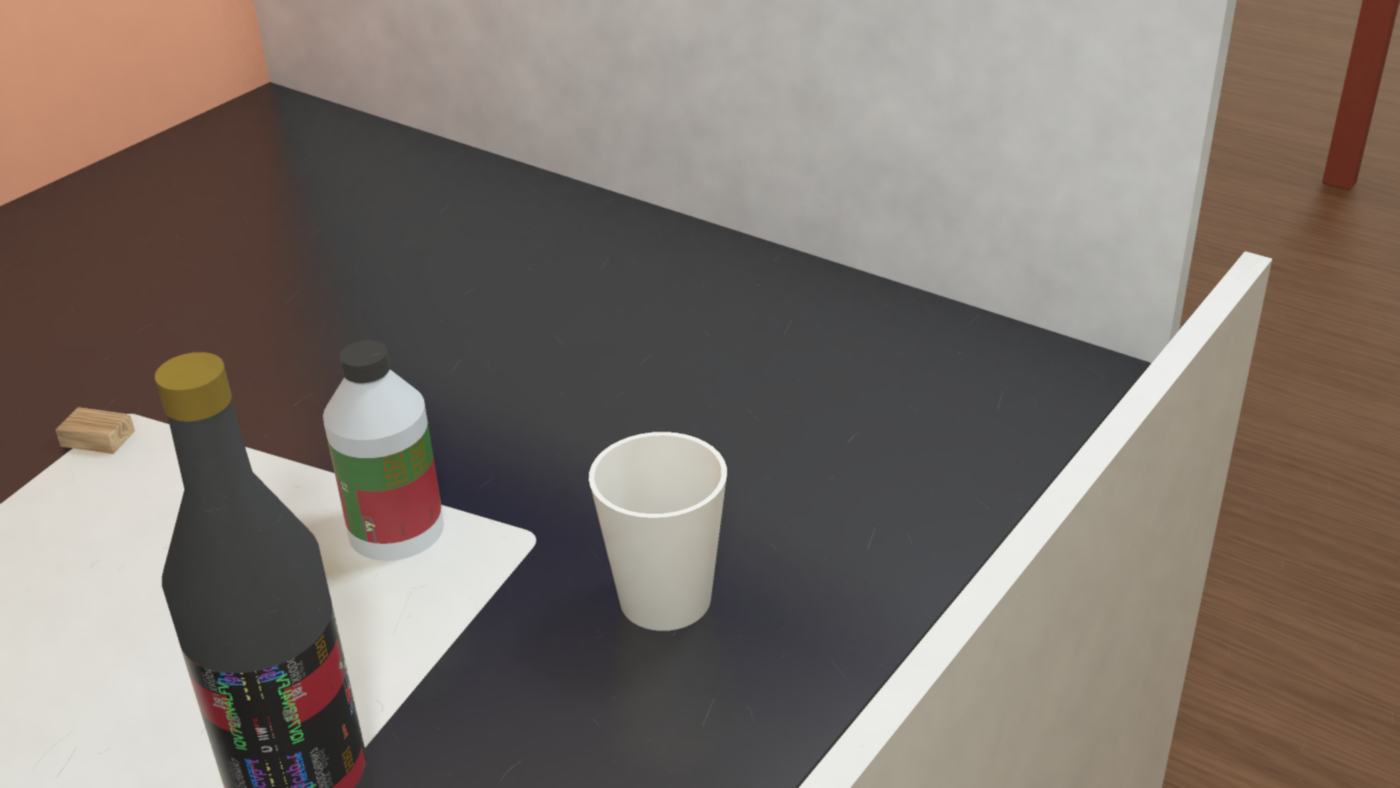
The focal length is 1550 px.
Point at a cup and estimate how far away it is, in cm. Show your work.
Pixel: (660, 545)
Edge pixels: (647, 433), (694, 621)
Size in pixels = sqrt((694 - 647)^2 + (621 - 433)^2) = 194 px
Physical size: about 12.2 cm
Depth = focal length * physical size / size in pixels = 1550 * 12.2 / 194 = 97.5 cm
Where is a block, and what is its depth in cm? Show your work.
Pixel: (95, 430)
Edge pixels: (60, 425), (130, 435)
Size in pixels = sqrt((130 - 60)^2 + (435 - 425)^2) = 71 px
Physical size: about 5.1 cm
Depth = focal length * physical size / size in pixels = 1550 * 5.1 / 71 = 111.3 cm
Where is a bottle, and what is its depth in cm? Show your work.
Pixel: (252, 605)
Edge pixels: (165, 596), (321, 561)
Size in pixels = sqrt((321 - 165)^2 + (596 - 561)^2) = 160 px
Physical size: about 7.3 cm
Depth = focal length * physical size / size in pixels = 1550 * 7.3 / 160 = 70.7 cm
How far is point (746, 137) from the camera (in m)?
1.337
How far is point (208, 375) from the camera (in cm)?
69.0
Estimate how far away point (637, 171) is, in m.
1.435
